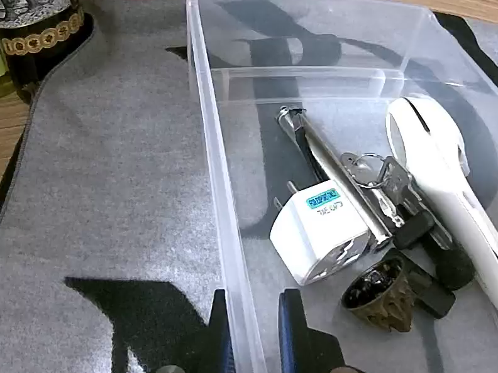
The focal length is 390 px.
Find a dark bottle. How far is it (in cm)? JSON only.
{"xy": [49, 10], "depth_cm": 20.7}
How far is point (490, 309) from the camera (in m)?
0.179
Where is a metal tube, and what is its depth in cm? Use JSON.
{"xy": [294, 123], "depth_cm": 22.3}
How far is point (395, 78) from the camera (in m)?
0.266
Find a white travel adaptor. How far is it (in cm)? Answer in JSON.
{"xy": [319, 233], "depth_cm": 15.3}
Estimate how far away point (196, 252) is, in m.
0.186
